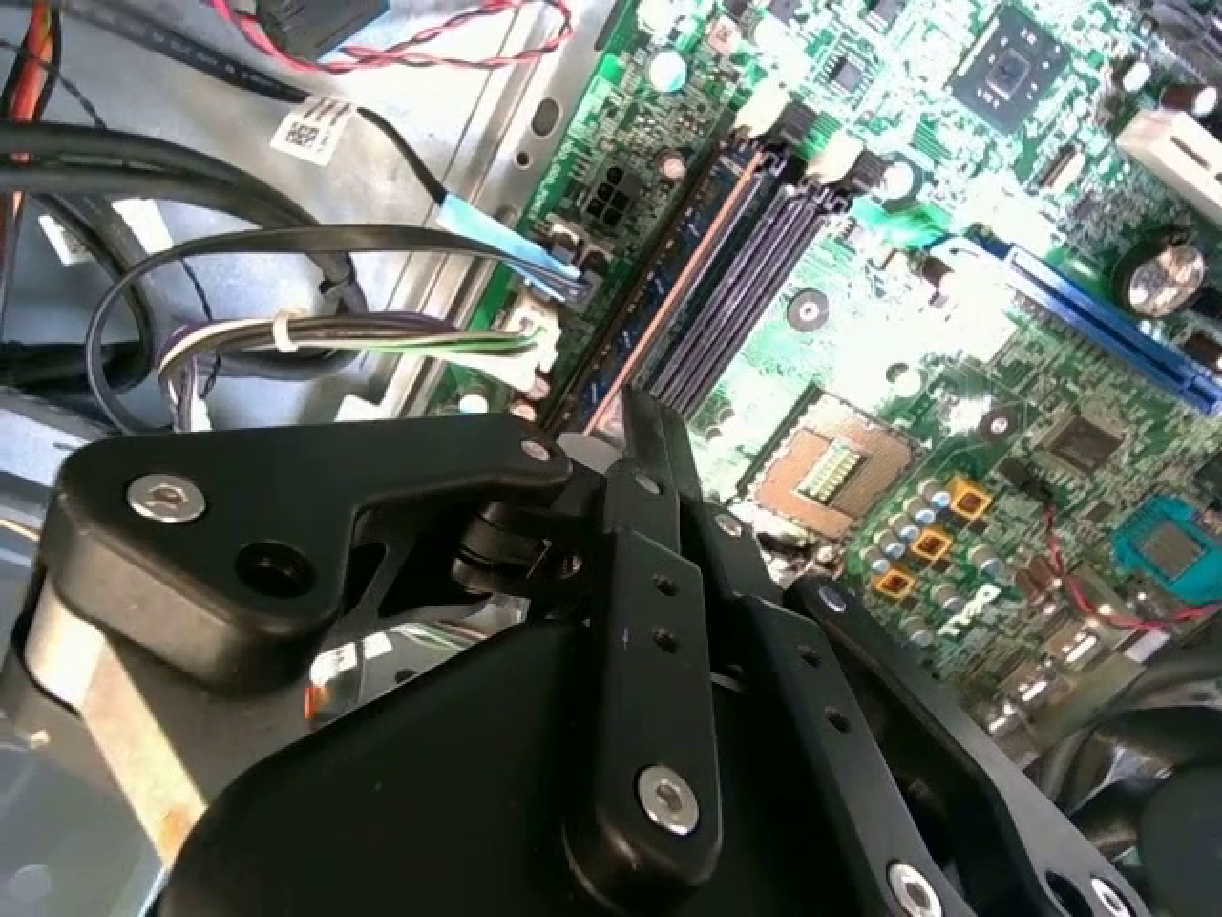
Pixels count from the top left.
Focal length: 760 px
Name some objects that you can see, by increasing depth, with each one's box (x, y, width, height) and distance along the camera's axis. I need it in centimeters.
- black cable: [0, 122, 317, 102]; 13.1 cm
- red wire: [8, 4, 44, 116]; 16.0 cm
- black cable: [32, 195, 125, 197]; 16.4 cm
- black plastic connector: [769, 101, 48, 48]; 16.6 cm
- black cable: [0, 340, 141, 59]; 18.1 cm
- green motherboard: [489, 0, 733, 753]; 22.6 cm
- black cable: [1035, 646, 187, 156]; 23.0 cm
- black plastic connector: [995, 458, 61, 48]; 23.8 cm

